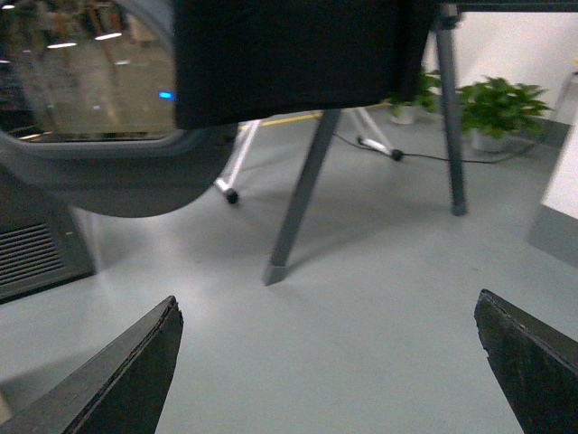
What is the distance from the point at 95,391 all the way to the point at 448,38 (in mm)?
960

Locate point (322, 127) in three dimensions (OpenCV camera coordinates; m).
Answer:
(0.064, -0.182, 0.693)

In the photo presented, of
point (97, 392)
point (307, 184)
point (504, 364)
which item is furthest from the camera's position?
point (307, 184)

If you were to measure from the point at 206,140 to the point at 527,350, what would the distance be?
500 mm

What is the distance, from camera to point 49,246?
89.7cm

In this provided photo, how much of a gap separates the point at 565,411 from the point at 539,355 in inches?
0.42

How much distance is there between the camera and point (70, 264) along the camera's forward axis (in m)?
0.928

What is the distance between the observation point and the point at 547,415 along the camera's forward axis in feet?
0.248

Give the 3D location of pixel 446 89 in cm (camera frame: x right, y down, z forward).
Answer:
(38.4, -32.3, 87.3)

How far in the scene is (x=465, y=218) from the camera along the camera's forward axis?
3.857ft

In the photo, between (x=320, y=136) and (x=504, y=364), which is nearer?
(x=504, y=364)

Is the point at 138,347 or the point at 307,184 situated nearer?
the point at 138,347

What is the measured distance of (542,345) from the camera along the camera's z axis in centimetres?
7.5

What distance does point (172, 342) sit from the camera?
0.092m

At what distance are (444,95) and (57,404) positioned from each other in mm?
985

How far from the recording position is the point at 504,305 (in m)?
0.090

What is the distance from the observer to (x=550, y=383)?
7.4 centimetres
